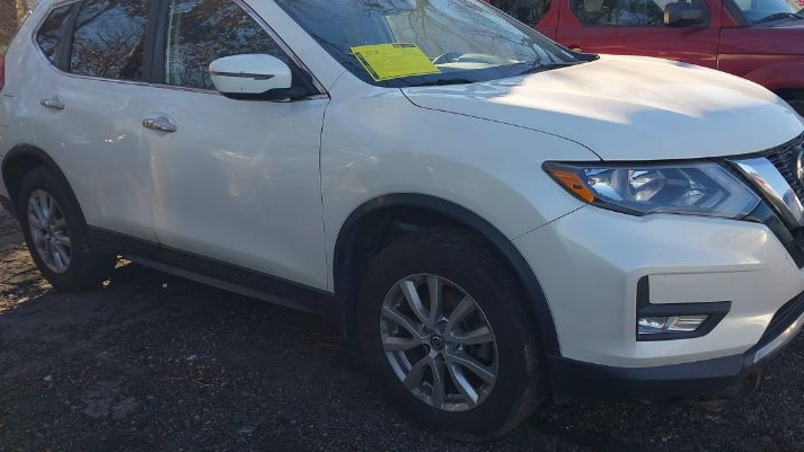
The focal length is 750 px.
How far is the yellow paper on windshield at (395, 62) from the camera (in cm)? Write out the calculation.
Endpoints: (350, 49), (440, 72)
Real size ≈ 38.4 cm
Size in the image = sqrt((440 - 350)^2 + (72 - 49)^2) = 93 px
Distance from the camera = focal length * real size / size in the image = 750 * 38.4 / 93 = 309.7 cm
